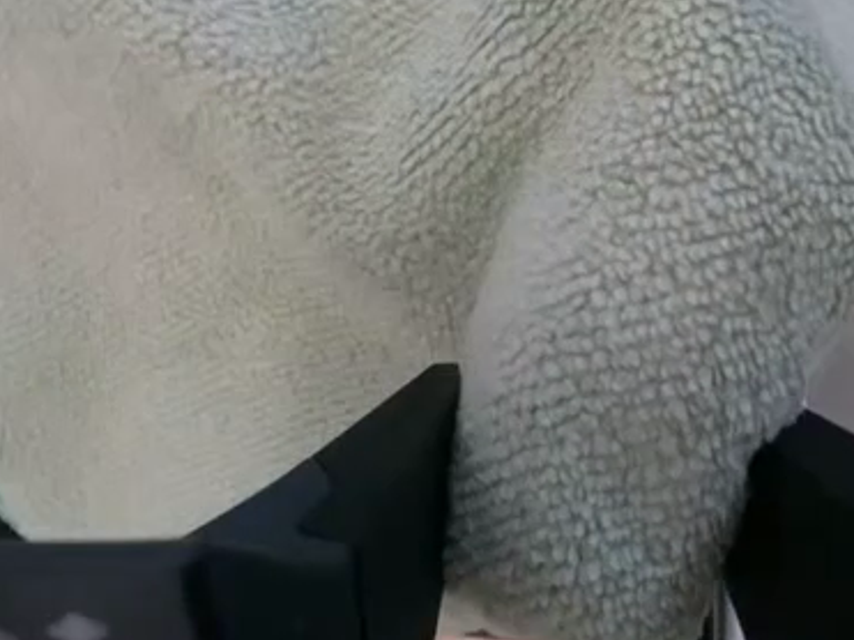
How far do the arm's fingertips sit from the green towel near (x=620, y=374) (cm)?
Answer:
Close to 3.2 centimeters.
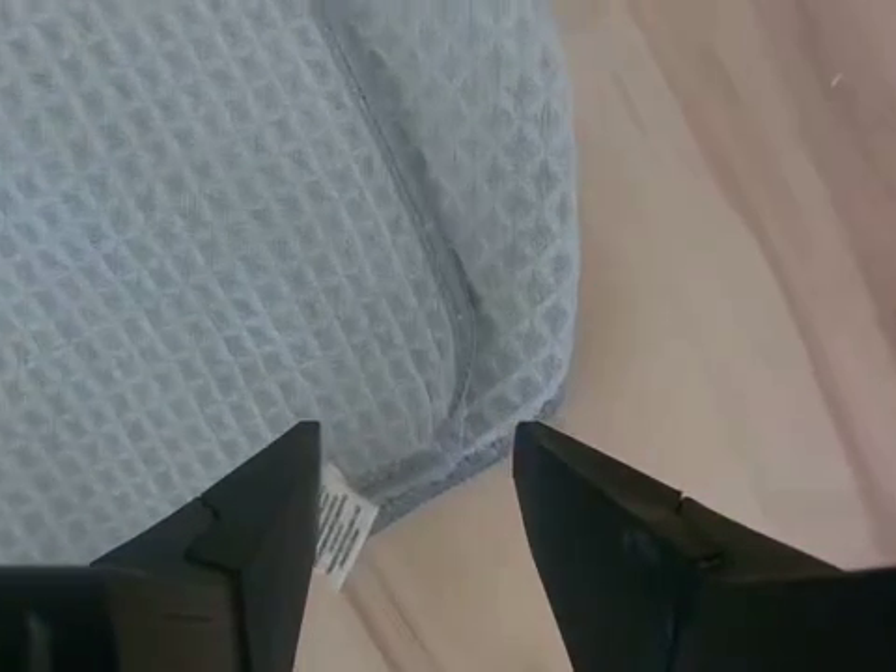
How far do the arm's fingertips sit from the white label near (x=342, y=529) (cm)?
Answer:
Close to 6.2 centimeters.
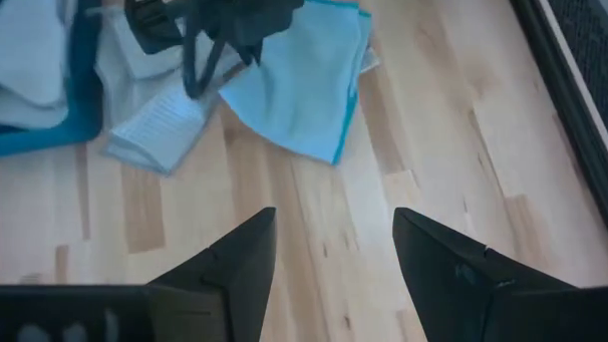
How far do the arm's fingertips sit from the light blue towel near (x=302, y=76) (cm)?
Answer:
Close to 31.6 centimeters.
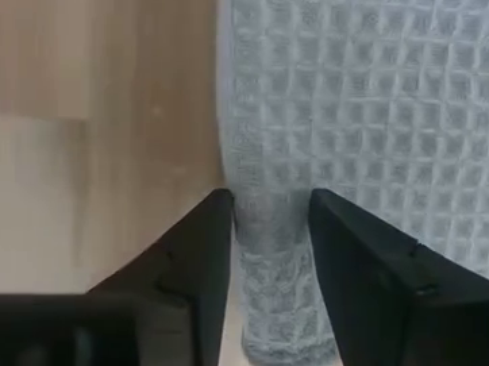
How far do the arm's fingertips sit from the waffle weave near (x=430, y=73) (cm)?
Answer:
Close to 5.0 centimeters.
